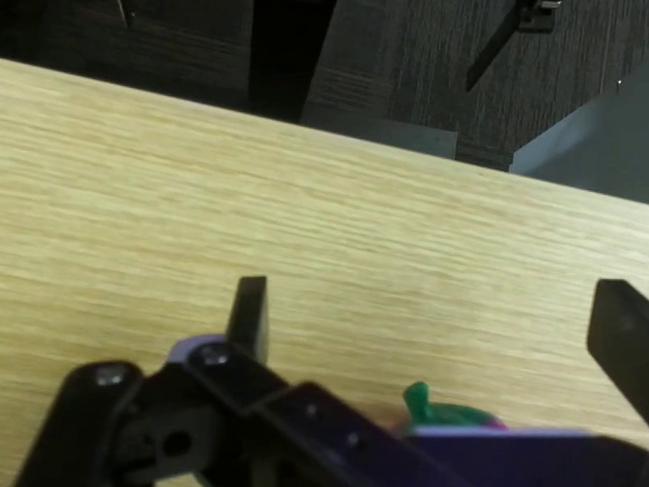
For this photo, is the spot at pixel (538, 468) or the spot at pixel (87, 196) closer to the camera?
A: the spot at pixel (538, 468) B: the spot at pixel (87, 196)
A

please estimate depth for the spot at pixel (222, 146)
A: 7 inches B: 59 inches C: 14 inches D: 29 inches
A

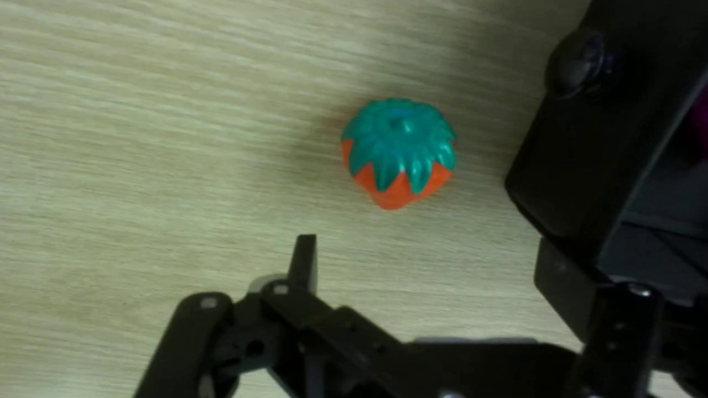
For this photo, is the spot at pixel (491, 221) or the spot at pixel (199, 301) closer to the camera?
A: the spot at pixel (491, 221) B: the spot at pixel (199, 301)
B

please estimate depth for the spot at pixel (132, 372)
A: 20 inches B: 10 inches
B

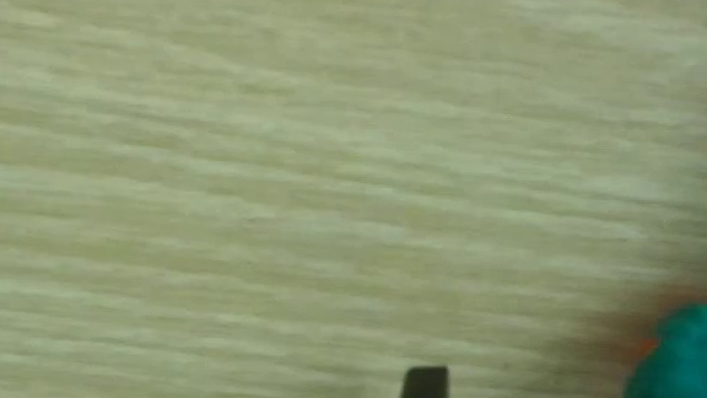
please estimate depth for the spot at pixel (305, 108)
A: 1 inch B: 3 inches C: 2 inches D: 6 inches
D

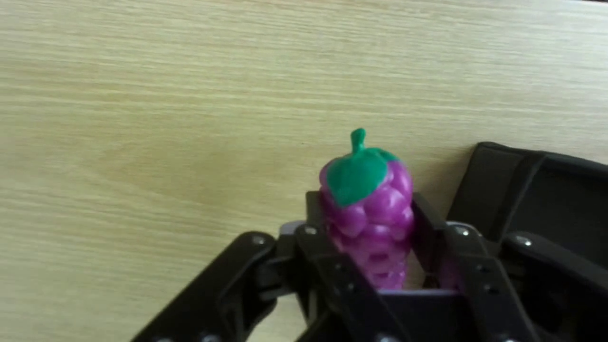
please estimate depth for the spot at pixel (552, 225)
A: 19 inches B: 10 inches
B

